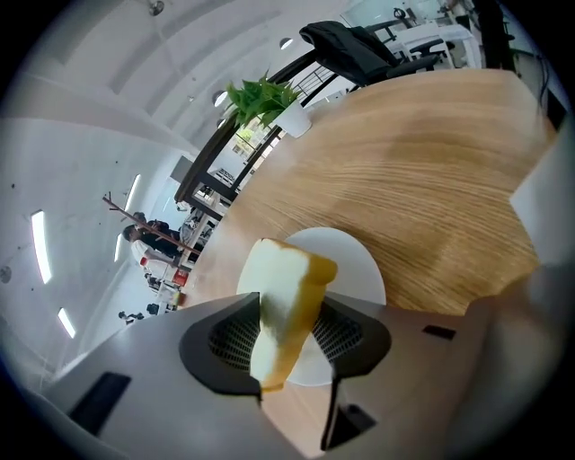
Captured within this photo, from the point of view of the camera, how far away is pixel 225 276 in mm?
293

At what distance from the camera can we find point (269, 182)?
1.266ft

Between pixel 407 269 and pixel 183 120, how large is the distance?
6.714 metres

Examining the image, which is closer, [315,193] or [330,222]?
[330,222]

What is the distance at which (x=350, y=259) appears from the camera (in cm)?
11.2

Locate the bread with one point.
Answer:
(286, 296)

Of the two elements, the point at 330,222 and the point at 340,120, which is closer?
the point at 330,222

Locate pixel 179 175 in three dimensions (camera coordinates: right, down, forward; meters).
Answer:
(-3.965, -1.942, 4.049)

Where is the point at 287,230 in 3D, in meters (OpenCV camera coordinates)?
(0.002, 0.004, 0.214)

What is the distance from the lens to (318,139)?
0.987 ft

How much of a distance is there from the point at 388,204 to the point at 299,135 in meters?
0.414

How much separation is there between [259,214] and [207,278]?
277 millimetres

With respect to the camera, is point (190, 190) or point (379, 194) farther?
point (190, 190)

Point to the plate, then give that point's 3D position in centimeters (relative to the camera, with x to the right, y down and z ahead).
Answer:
(355,261), at (5.9, 2.9, 10.8)

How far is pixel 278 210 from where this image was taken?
26.5 cm

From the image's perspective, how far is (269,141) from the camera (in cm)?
70.7

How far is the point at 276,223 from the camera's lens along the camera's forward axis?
25.0 cm

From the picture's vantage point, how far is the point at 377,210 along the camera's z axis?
123mm

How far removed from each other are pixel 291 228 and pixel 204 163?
0.669 m
